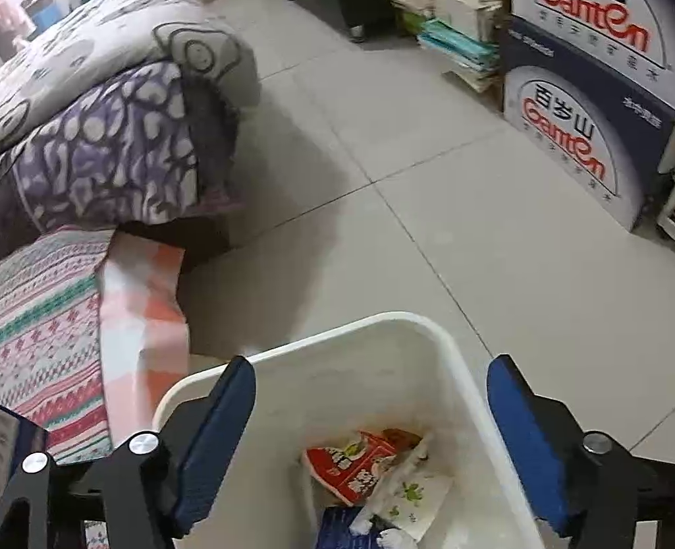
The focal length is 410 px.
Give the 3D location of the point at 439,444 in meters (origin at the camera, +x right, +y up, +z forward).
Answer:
(0.110, -0.190, 0.414)

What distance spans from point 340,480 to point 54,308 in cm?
36.6

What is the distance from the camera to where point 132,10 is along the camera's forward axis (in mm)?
581

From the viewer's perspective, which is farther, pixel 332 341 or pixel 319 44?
pixel 319 44

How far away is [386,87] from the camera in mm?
907

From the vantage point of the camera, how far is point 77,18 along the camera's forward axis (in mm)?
953

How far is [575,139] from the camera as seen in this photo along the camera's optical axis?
1.864 feet

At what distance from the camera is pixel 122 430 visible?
0.881 feet

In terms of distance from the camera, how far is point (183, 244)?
64.0 cm

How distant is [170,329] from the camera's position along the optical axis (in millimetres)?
340

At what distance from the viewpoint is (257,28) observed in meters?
1.379

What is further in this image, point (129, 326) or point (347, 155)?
point (347, 155)

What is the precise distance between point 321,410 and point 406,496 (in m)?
0.162

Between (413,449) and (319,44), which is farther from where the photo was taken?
(319,44)

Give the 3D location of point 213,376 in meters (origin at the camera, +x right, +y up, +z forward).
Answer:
(-0.090, -0.073, 0.276)

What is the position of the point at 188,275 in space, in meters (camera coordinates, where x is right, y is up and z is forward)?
(-0.272, -0.003, 0.709)

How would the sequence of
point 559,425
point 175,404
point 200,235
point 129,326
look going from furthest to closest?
1. point 200,235
2. point 129,326
3. point 175,404
4. point 559,425

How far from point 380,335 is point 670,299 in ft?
1.676

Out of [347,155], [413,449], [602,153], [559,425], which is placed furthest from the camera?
[347,155]

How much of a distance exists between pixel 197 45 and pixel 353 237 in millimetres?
400

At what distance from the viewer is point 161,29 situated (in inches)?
18.82

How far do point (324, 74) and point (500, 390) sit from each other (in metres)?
1.084

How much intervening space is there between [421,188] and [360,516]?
0.536 m
